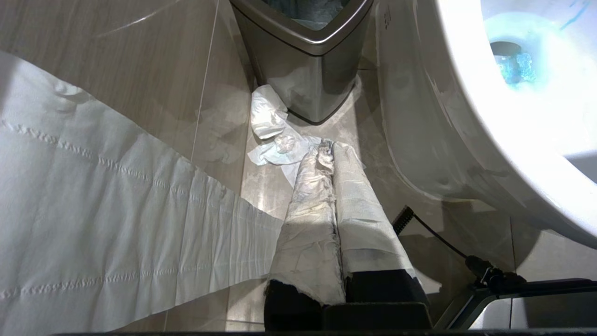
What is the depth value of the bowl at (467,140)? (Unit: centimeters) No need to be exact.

about 36 centimeters

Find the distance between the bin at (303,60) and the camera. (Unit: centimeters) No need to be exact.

about 53 centimeters

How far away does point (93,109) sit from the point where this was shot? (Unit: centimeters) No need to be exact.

about 13 centimeters

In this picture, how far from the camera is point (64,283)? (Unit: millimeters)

about 122 millimeters

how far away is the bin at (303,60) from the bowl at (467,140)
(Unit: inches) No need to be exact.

about 12 inches

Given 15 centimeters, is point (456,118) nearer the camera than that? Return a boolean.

false

